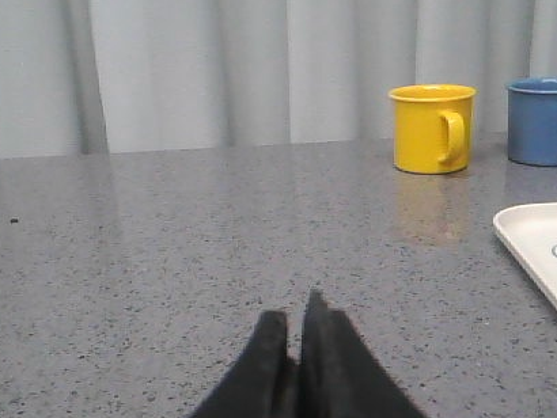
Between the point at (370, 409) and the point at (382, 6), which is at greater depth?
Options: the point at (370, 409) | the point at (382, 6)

the point at (382, 6)

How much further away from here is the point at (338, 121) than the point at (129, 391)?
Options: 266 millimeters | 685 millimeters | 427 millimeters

427 millimeters

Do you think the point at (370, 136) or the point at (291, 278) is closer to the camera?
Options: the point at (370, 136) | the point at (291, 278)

the point at (291, 278)

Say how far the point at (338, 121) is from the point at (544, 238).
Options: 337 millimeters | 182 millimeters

337 millimeters

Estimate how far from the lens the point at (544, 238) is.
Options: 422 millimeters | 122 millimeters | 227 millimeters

422 millimeters

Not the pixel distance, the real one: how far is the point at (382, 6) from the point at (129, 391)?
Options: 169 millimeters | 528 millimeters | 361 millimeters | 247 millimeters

528 millimeters

